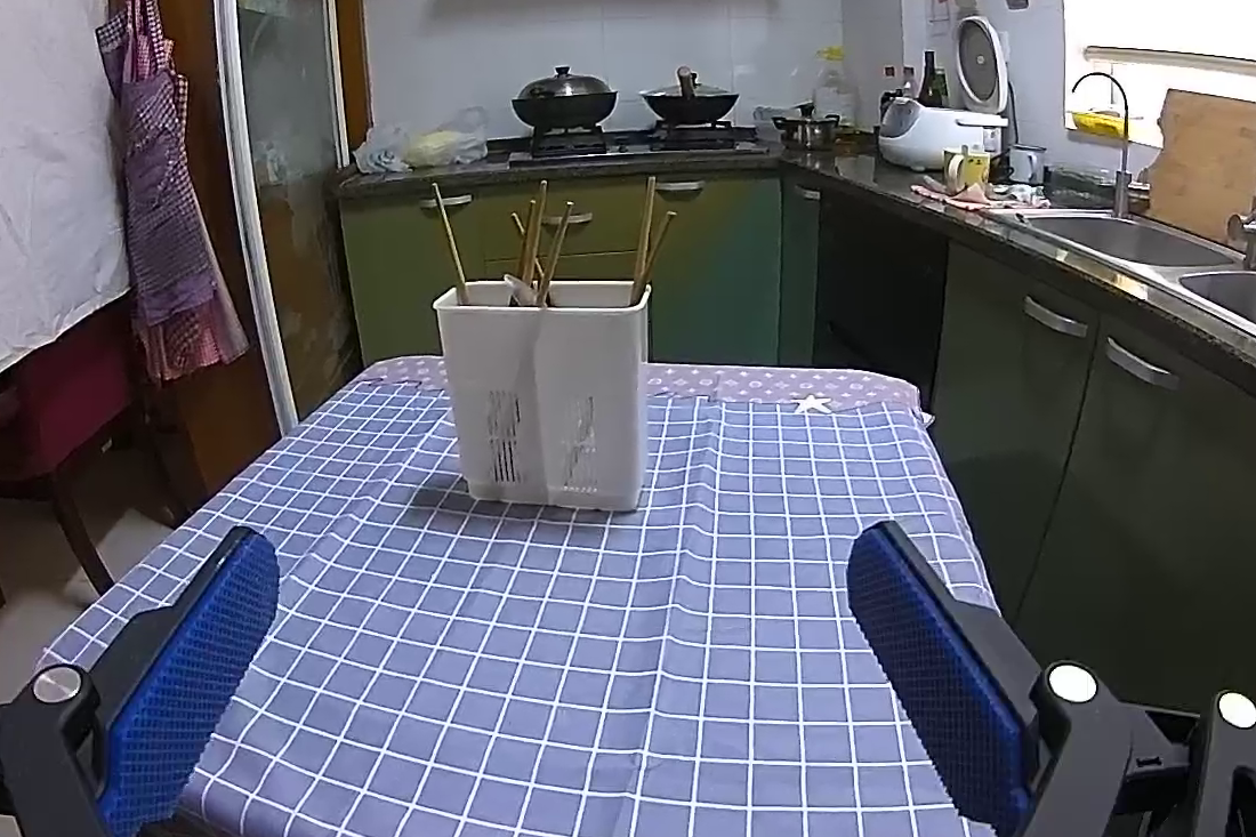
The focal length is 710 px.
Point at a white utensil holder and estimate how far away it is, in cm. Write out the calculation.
Location: (545, 385)
Edge pixels: (450, 395), (644, 395)
Span in pixels = 644 - 450 = 194 px
Actual span ≈ 13.9 cm
Distance from the camera = focal length * actual span / span in pixels = 710 * 13.9 / 194 = 50.9 cm
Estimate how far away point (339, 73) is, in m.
2.00
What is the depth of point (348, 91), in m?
2.13
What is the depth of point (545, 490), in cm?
51.5
